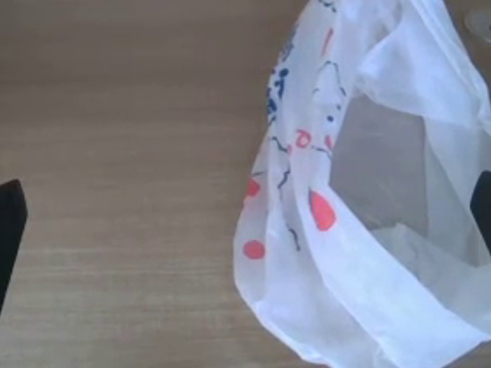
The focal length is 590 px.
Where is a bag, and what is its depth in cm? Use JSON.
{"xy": [365, 274], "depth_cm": 34.2}
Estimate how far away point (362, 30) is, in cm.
42.1
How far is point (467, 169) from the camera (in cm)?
47.2
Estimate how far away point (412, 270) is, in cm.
41.9
